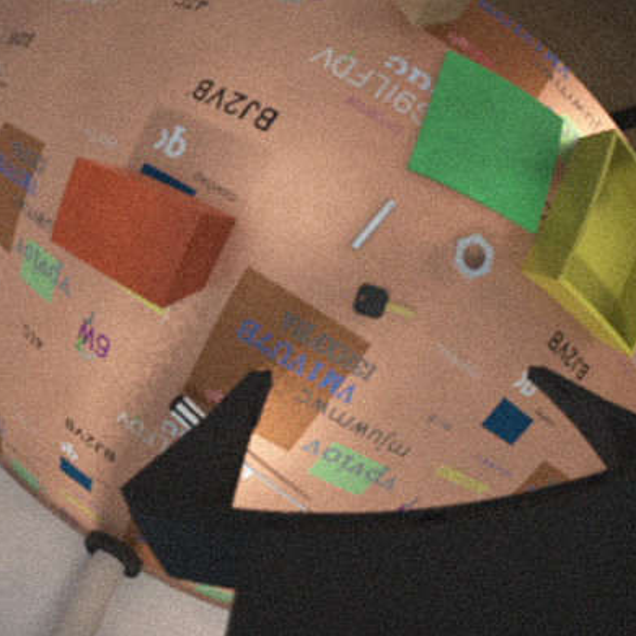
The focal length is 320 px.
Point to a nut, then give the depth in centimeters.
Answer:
(480, 261), 18.4 centimeters

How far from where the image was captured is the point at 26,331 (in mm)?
215

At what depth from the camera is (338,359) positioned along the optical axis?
0.695ft

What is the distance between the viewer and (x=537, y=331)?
202 millimetres

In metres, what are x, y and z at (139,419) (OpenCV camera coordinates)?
(-0.152, 0.084, 0.232)

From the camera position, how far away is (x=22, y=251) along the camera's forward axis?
0.643 ft

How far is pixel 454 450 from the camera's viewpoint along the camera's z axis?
230mm

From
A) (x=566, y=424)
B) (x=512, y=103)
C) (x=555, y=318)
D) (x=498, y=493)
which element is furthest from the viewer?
(x=498, y=493)

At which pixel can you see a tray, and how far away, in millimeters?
(610, 243), 178 millimeters

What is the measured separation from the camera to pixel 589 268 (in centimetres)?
18.4

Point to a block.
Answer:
[139, 230]

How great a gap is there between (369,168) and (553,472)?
0.333 meters

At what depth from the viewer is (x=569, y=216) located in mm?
154

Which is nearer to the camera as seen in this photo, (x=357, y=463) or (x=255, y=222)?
(x=255, y=222)

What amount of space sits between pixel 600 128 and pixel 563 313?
16.8 centimetres

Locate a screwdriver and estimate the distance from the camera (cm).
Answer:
(193, 415), 21.1 cm

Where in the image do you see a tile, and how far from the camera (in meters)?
[488,141], 0.167 meters

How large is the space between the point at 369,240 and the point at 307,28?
0.159m

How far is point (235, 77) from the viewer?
0.541 ft

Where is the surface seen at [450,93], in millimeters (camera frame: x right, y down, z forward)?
(85, -149, 160)

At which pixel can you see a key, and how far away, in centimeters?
(377, 302), 19.8 centimeters

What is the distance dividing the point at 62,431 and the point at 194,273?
254mm

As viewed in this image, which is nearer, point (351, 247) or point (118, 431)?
point (351, 247)
